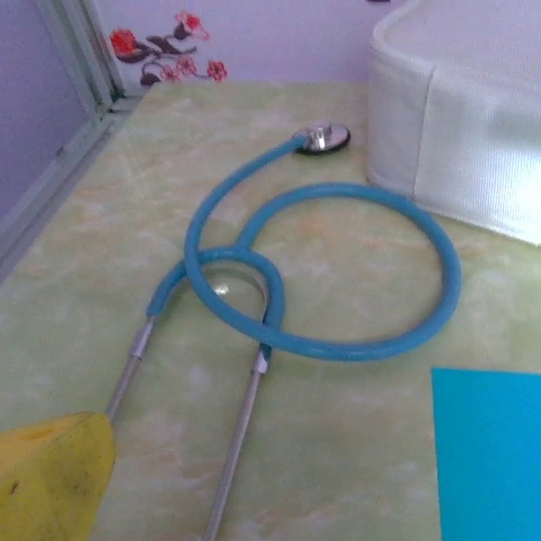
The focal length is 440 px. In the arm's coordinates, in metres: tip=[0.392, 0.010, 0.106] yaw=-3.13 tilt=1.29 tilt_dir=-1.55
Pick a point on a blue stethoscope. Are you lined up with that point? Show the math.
Blue stethoscope: at (338, 194)
Where the gripper would land if lowered vertically: (338, 531)
Offset right in the picture: about -0.002 m
Offset up in the picture: about 0.199 m
Picture right, in the arm's axes = (cos(yaw), sin(yaw)) = (cos(-3.13), sin(-3.13)) = (-1.000, -0.012)
Picture up, in the arm's axes = (-sin(yaw), cos(yaw)) = (0.012, -1.000)
Move = offset right * picture right + offset up * picture up = -0.002 * (-1.000, -0.012) + 0.199 * (0.012, -1.000) = (0.004, -0.199) m
Goal = tip + move = (0.392, 0.010) + (0.004, -0.199) = (0.396, -0.189) m
Length of the move = sqrt(0.004^2 + (-0.199)^2) = 0.199 m
Lined up (within 0.02 m)? 0.199 >= 0.02, so no
